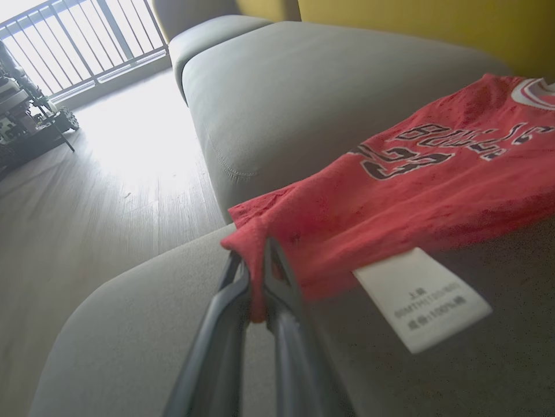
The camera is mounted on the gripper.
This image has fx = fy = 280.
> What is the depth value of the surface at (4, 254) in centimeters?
109.6 centimeters
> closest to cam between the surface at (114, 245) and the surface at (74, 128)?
the surface at (114, 245)
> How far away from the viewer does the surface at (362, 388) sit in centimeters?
17.0 centimeters
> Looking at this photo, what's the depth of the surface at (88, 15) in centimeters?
244.4 centimeters
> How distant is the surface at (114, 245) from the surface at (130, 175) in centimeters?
47.8 centimeters
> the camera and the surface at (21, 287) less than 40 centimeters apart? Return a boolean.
false
